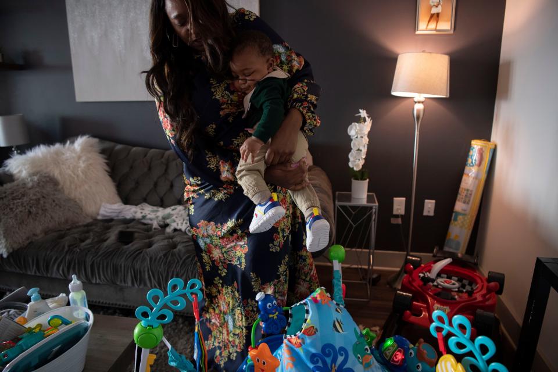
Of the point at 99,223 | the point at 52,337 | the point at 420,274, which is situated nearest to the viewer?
the point at 52,337

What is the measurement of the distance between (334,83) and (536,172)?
1.29 metres

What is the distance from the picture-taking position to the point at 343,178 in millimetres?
2656

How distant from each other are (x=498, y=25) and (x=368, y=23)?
30.4 inches

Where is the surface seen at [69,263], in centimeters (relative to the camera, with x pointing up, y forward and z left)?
(-42, 200, 113)

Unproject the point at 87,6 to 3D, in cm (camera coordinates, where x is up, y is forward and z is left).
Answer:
(132, 274, 141)

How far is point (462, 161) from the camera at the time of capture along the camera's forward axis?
8.11 feet

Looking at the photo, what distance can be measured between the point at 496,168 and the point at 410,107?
64 cm

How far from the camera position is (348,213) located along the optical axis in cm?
270

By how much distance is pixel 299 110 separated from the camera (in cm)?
113

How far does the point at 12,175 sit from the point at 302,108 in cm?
222

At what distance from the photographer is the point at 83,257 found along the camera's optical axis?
200cm

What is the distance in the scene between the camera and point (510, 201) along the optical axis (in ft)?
6.63

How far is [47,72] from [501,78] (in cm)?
330

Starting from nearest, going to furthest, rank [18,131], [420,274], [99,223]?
1. [420,274]
2. [99,223]
3. [18,131]

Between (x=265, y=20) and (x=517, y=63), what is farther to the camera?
(x=265, y=20)

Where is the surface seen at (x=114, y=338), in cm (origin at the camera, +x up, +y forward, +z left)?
(-51, 125, 55)

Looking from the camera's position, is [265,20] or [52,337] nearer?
[52,337]

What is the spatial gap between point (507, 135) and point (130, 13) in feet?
8.61

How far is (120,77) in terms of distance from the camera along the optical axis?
2.82 meters

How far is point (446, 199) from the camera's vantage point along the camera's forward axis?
2.55m

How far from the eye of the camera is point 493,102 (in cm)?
235

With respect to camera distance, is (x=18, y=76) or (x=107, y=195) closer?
(x=107, y=195)
